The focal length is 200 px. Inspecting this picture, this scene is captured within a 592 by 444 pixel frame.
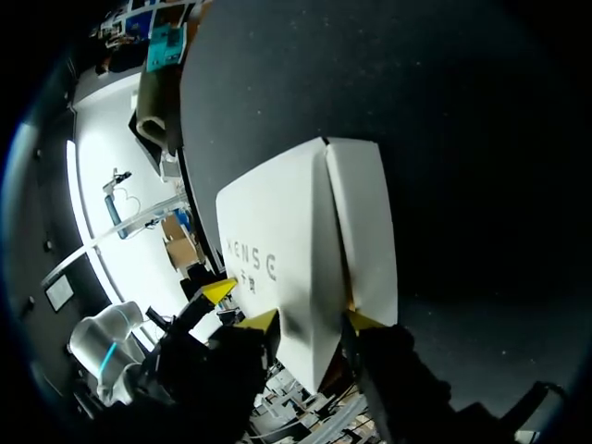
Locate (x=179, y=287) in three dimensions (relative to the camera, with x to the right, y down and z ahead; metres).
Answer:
(-2.034, 0.802, 2.502)

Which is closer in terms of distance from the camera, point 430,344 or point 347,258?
point 347,258

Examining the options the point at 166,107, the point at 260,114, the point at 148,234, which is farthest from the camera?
the point at 148,234

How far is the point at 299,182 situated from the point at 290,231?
0.02m

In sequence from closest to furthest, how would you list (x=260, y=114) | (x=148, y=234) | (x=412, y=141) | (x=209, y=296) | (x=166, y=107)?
1. (x=412, y=141)
2. (x=260, y=114)
3. (x=209, y=296)
4. (x=166, y=107)
5. (x=148, y=234)

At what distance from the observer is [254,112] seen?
0.17m

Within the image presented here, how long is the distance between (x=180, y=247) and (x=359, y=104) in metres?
1.84

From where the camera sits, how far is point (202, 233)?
47.73 inches

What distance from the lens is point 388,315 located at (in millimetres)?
110

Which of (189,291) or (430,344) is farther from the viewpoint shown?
(189,291)

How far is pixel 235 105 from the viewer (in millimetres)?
191

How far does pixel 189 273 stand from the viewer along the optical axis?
218.6cm

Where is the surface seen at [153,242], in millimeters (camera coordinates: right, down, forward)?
(-2331, 95, 2218)

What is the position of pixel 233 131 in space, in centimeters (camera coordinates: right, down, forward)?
(-10.0, -13.9, 21.8)

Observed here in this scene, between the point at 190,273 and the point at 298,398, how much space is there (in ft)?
11.30

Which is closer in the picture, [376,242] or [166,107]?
[376,242]

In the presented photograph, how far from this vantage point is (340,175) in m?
0.08

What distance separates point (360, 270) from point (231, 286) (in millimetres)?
163

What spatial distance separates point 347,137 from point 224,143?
23.0 cm

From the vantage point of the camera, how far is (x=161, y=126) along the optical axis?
120.4 centimetres

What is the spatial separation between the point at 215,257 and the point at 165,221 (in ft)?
2.36

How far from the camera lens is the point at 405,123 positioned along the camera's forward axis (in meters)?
0.08

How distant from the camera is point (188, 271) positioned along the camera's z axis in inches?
86.30
